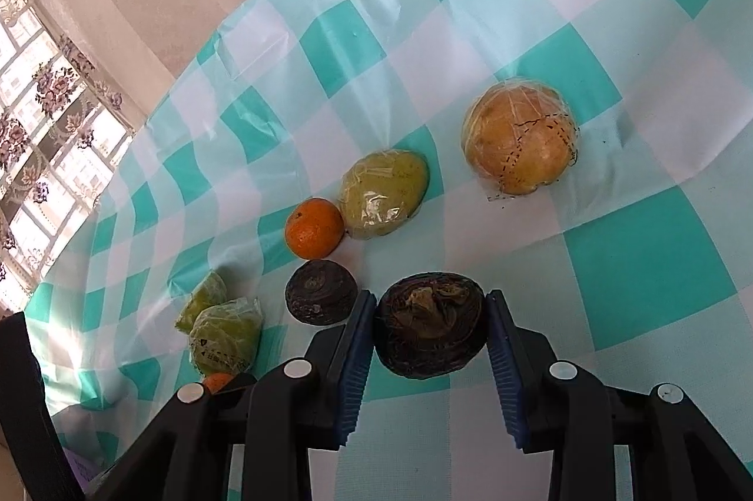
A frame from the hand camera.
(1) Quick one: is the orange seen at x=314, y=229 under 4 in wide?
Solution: yes
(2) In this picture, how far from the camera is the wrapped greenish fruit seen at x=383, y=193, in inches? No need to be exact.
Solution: 8
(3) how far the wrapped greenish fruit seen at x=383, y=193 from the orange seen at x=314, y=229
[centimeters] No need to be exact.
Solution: 5
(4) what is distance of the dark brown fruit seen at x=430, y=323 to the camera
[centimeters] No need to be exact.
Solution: 11
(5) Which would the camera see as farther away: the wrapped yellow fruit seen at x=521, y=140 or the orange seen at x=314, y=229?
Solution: orange
